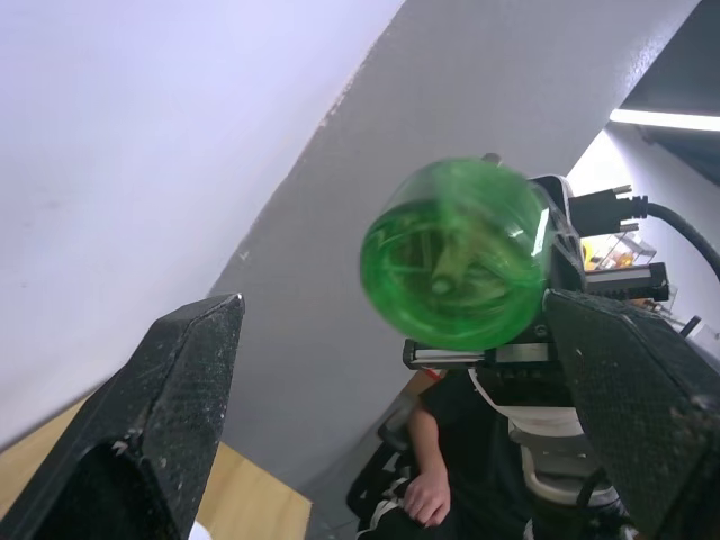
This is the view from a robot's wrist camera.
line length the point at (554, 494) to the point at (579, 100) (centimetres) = 66.3
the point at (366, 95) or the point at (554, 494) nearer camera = point at (554, 494)
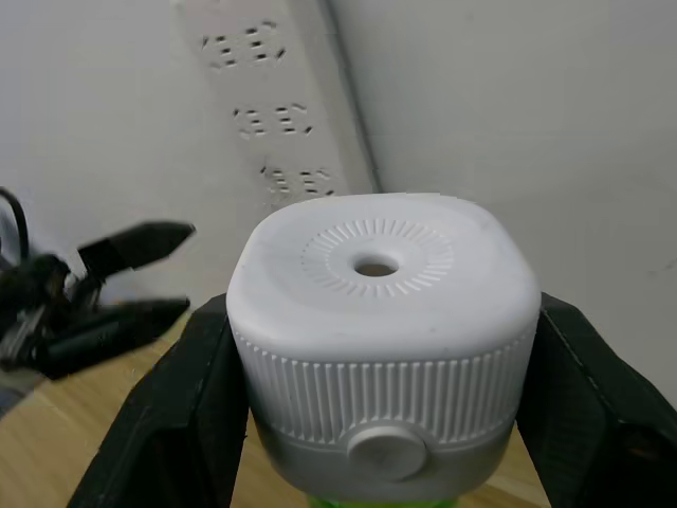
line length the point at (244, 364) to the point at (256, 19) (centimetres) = 20.8
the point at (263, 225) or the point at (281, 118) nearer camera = point at (263, 225)
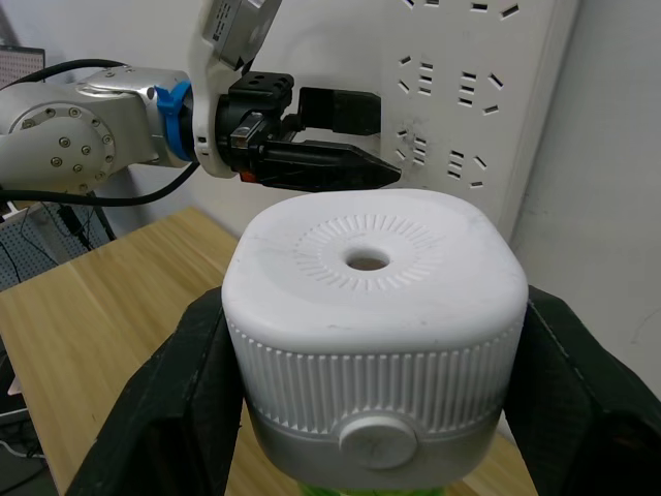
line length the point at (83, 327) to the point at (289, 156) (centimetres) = 37.5
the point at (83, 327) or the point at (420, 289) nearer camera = point at (420, 289)
